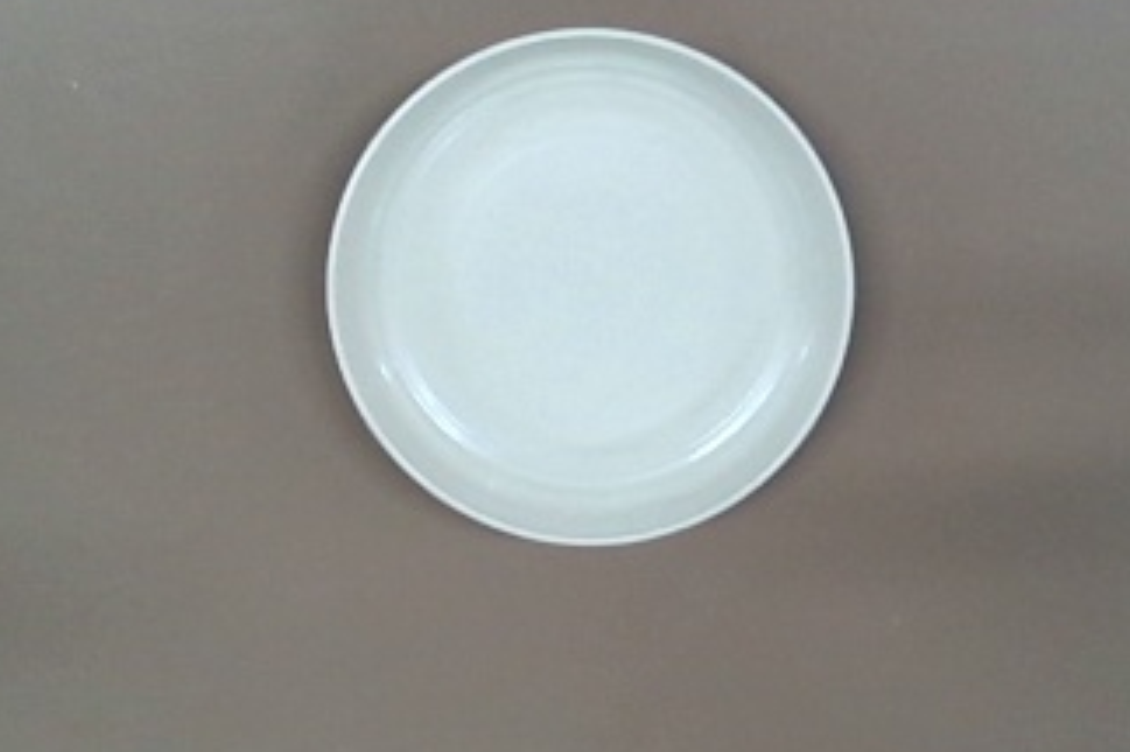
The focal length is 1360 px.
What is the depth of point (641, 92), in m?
0.508
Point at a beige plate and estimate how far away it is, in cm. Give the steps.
Location: (589, 288)
Edge pixels: (327, 288), (855, 288)
Size in the image = 855 − 327 = 528 px
Real size ≈ 19.9 cm
Distance from the camera = focal length × real size / size in the image = 1360 × 19.9 / 528 = 51.3 cm
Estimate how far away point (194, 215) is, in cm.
52.6
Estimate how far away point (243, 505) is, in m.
0.554
